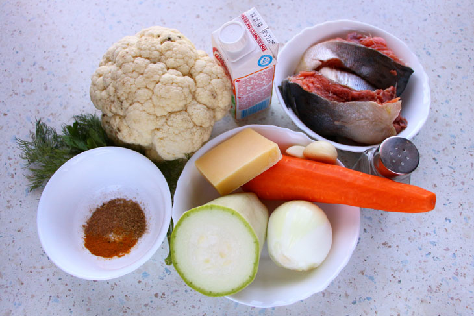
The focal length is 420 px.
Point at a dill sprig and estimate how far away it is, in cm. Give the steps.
Location: (74, 144)
Opposite edges: (16, 139), (177, 178)
Size in the image = √((177 − 16)² + (178 − 139)²) = 166 px
Physical size ≈ 18.7 cm
Depth = focal length × physical size ÷ size in the image = 420 × 18.7 ÷ 166 = 47.3 cm
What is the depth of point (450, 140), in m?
0.51
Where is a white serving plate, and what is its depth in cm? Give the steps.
Location: (341, 29)
Opposite edges: (283, 47), (430, 100)
Size in the image = √((430 − 283)² + (100 − 47)²) = 156 px
Physical size ≈ 18.1 cm
Depth = focal length × physical size ÷ size in the image = 420 × 18.1 ÷ 156 = 48.7 cm
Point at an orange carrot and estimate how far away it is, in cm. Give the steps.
Location: (337, 187)
Opposite edges: (245, 184), (436, 200)
Size in the image = √((436 − 245)² + (200 − 184)²) = 192 px
Physical size ≈ 19.6 cm
Depth = focal length × physical size ÷ size in the image = 420 × 19.6 ÷ 192 = 42.9 cm
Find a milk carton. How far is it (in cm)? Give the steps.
Location: (247, 61)
Opposite edges: (243, 13), (252, 113)
Size in the image = √((252 − 243)² + (113 − 13)²) = 100 px
Physical size ≈ 9.9 cm
Depth = focal length × physical size ÷ size in the image = 420 × 9.9 ÷ 100 = 41.6 cm
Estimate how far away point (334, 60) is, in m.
0.48
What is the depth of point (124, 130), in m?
0.43
